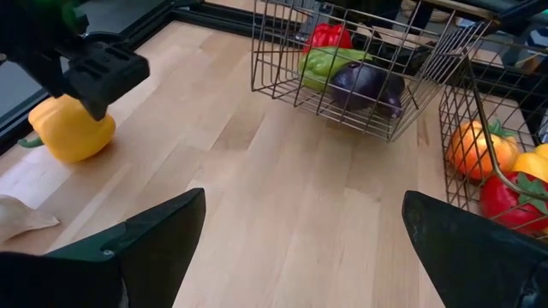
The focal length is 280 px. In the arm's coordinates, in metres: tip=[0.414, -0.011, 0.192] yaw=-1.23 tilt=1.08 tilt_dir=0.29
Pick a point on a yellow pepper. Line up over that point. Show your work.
Yellow pepper: at (74, 136)
Spot straight below the gripper: below the image
Offset right in the image ≈ -0.227 m
Offset up in the image ≈ 0.167 m
Image right, in the arm's axes = (cos(yaw), sin(yaw)) = (cos(-1.23), sin(-1.23)) = (0.334, -0.942)
Image up, in the arm's axes = (-sin(yaw), cos(yaw)) = (0.942, 0.334)
Move = offset right × image right + offset up × image up = -0.227 × (0.334, -0.942) + 0.167 × (0.942, 0.334) = (0.081, 0.270) m
Target = tip + move = (0.414, -0.011) + (0.081, 0.270) = (0.495, 0.259) m
Distance to move = √(0.081² + 0.270²) = 0.282 m
Lined up before the move (within 0.02 m)? 0.282 ≥ 0.02, so no
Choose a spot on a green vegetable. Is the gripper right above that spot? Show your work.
Green vegetable: at (320, 56)
Spot straight below the gripper: below the image
Offset right in the image ≈ 0.057 m
Offset up in the image ≈ 0.290 m
Image right, in the arm's axes = (cos(yaw), sin(yaw)) = (cos(-1.23), sin(-1.23)) = (0.334, -0.942)
Image up, in the arm's axes = (-sin(yaw), cos(yaw)) = (0.942, 0.334)
Move = offset right × image right + offset up × image up = 0.057 × (0.334, -0.942) + 0.290 × (0.942, 0.334) = (0.292, 0.043) m
Target = tip + move = (0.414, -0.011) + (0.292, 0.043) = (0.706, 0.032) m
Distance to move = √(0.292² + 0.043²) = 0.295 m
Lined up (within 0.02 m)? 0.295 ≥ 0.02, so no
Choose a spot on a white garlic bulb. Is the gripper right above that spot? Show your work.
White garlic bulb: at (21, 219)
Spot straight below the gripper: below the image
Offset right in the image ≈ -0.250 m
Offset up in the image ≈ 0.077 m
Image right, in the arm's axes = (cos(yaw), sin(yaw)) = (cos(-1.23), sin(-1.23)) = (0.334, -0.942)
Image up, in the arm's axes = (-sin(yaw), cos(yaw)) = (0.942, 0.334)
Move = offset right × image right + offset up × image up = -0.250 × (0.334, -0.942) + 0.077 × (0.942, 0.334) = (-0.011, 0.261) m
Target = tip + move = (0.414, -0.011) + (-0.011, 0.261) = (0.403, 0.250) m
Distance to move = √((-0.011)² + 0.261²) = 0.261 m
Lined up (within 0.02 m)? 0.261 ≥ 0.02, so no
